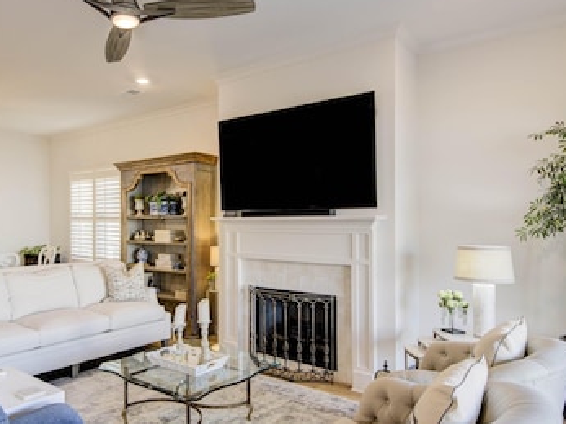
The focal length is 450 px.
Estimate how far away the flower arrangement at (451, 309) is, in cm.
334.0
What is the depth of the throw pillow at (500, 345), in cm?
223.4
